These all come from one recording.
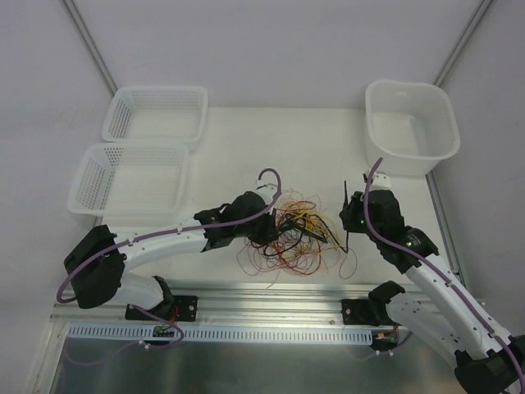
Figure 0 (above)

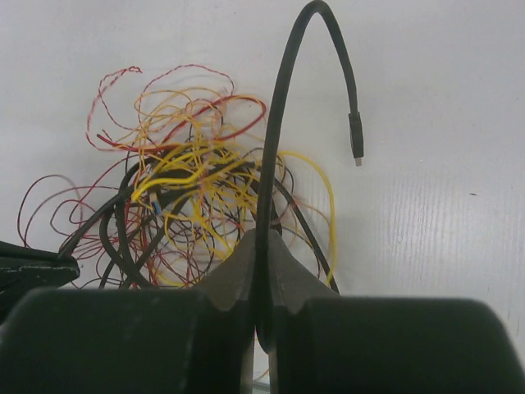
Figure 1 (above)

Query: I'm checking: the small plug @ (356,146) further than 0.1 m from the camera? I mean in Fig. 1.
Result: Yes.
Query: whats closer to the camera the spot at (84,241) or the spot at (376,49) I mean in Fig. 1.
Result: The spot at (376,49).
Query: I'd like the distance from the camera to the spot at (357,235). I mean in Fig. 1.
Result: Approx. 0.297 m.
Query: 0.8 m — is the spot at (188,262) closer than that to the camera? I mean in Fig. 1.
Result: Yes.
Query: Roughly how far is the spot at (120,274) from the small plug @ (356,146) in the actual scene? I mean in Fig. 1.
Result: Approx. 0.282 m.
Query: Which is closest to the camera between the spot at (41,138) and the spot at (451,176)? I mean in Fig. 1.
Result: The spot at (451,176).
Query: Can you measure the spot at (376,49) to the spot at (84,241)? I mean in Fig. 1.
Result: Approx. 0.382 m.
